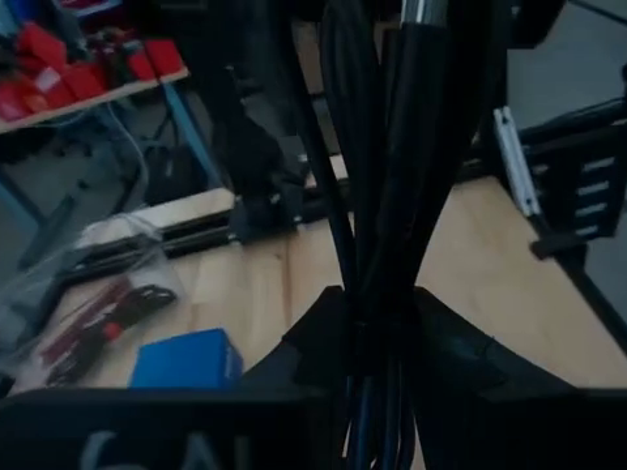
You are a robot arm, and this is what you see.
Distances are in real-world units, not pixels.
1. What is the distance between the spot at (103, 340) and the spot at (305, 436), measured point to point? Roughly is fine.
62 cm
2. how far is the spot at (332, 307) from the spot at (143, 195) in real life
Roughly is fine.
318 cm
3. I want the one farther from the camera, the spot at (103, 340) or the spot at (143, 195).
the spot at (143, 195)
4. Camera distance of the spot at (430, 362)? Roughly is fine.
7 cm
